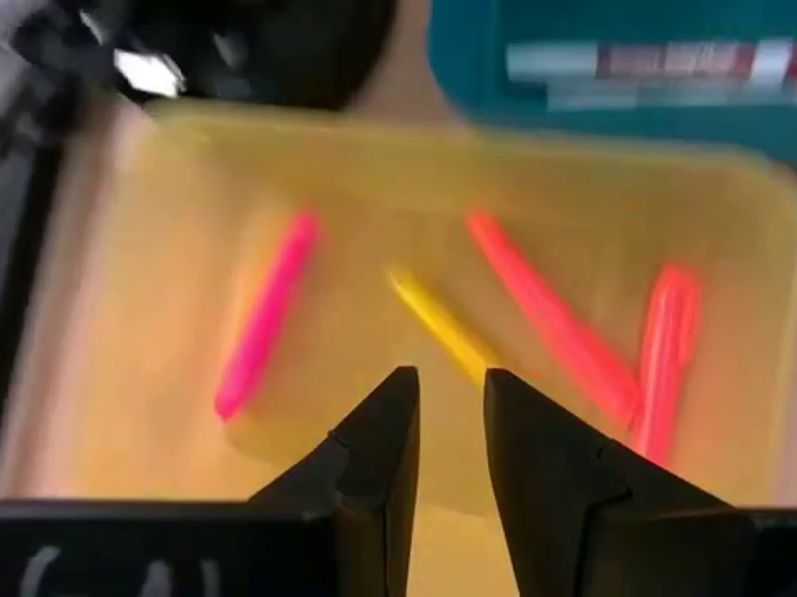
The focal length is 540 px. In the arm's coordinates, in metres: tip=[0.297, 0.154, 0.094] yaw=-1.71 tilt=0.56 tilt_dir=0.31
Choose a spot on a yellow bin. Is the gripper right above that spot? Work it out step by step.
Yellow bin: at (457, 299)
Going straight down, the gripper lands at: (505, 392)
Gap right in the image ≈ -0.016 m
Gap up in the image ≈ 0.034 m
Image right, in the arm's axes = (cos(yaw), sin(yaw)) = (cos(-1.71), sin(-1.71)) = (-0.139, -0.990)
Image up, in the arm's axes = (-sin(yaw), cos(yaw)) = (0.990, -0.139)
Move = gap right · image right + gap up · image up = -0.016 · (-0.139, -0.990) + 0.034 · (0.990, -0.139) = (0.036, 0.011) m
Goal = tip + move = (0.297, 0.154) + (0.036, 0.011) = (0.333, 0.165) m
Distance to move = √(0.036² + 0.011²) = 0.038 m
Lined up (within 0.02 m)? 0.038 ≥ 0.02, so no
